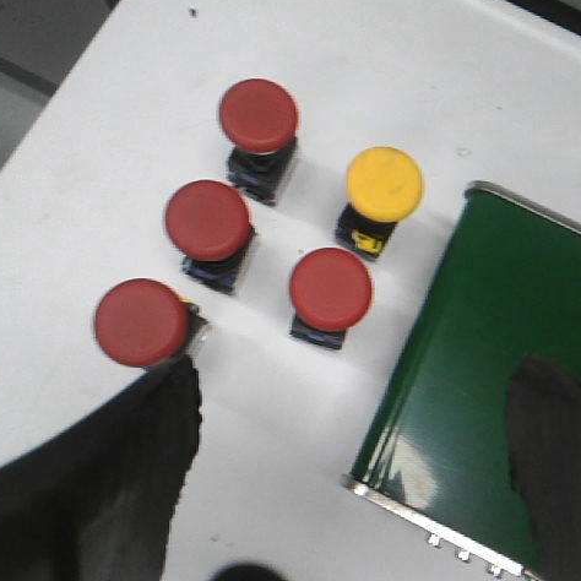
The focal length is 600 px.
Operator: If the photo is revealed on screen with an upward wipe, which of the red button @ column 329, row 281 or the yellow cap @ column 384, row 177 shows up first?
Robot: The red button.
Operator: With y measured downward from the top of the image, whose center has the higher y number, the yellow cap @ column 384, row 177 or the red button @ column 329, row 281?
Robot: The red button.
